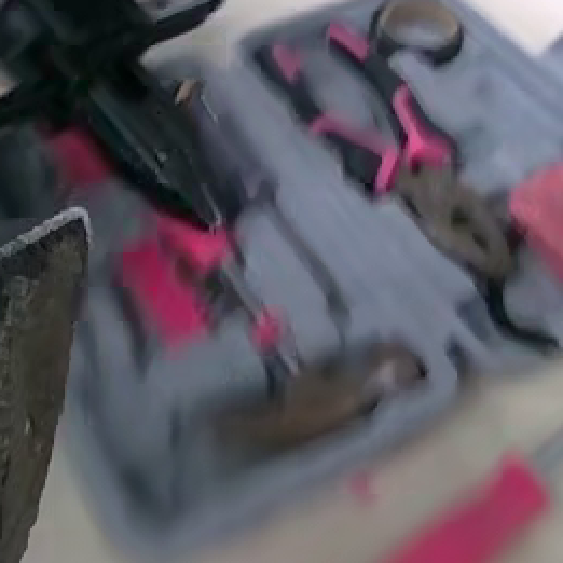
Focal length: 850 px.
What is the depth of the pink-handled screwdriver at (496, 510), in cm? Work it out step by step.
Real size ≈ 1.9 cm
Opposite edges: (475, 487), (520, 537)
Size in the image = √((520 − 475)² + (537 − 487)²) = 67 px
Depth = focal length × real size / size in the image = 850 × 1.9 / 67 = 24.1 cm
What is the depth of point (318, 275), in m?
0.30
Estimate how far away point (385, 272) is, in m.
0.30
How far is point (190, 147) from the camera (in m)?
0.31
